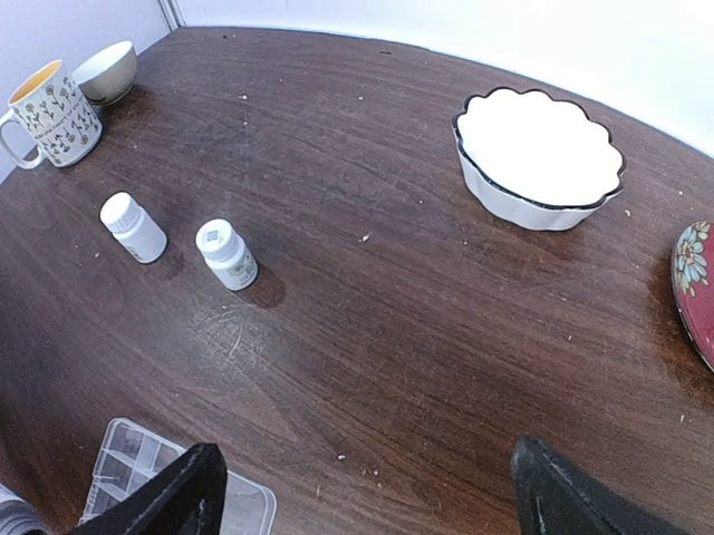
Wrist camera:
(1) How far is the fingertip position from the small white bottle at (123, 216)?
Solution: It's 9.8 inches.
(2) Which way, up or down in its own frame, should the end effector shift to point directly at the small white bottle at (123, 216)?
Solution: It's up.
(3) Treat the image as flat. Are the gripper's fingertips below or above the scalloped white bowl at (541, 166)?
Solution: In the image, the gripper's fingertips are below the scalloped white bowl at (541, 166).
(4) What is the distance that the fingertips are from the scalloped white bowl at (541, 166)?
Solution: Looks like 11.0 inches.
